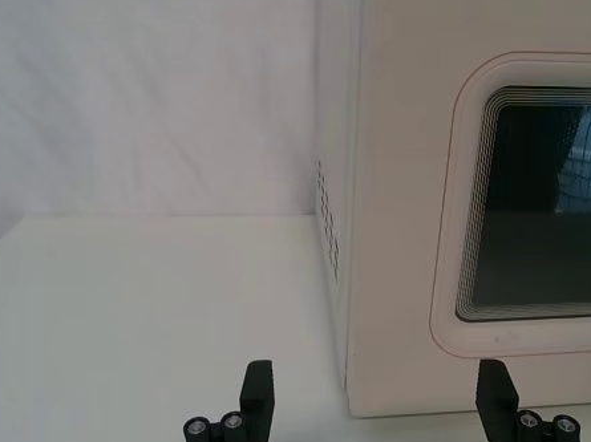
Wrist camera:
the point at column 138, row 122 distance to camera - 54 centimeters
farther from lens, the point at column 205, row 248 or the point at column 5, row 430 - The point at column 205, row 248
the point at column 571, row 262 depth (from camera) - 27 centimeters
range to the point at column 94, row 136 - 54 centimeters
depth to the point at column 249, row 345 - 39 centimeters
